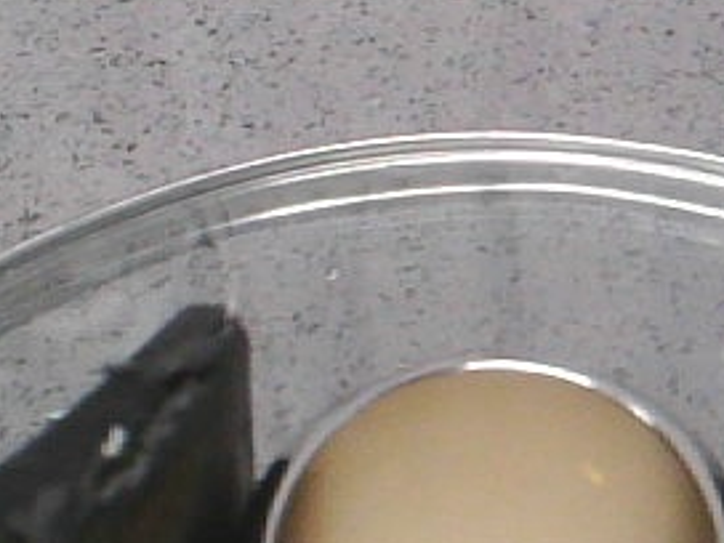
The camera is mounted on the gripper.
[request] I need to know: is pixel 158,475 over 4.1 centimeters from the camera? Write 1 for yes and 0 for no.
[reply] 1
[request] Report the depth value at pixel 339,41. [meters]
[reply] ~0.287 meters
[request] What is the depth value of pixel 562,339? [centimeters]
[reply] ~21.9 centimeters
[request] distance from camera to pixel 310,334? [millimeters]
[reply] ~225 millimeters
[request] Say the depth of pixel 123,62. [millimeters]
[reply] ~286 millimeters
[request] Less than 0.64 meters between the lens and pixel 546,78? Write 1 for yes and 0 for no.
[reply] 1
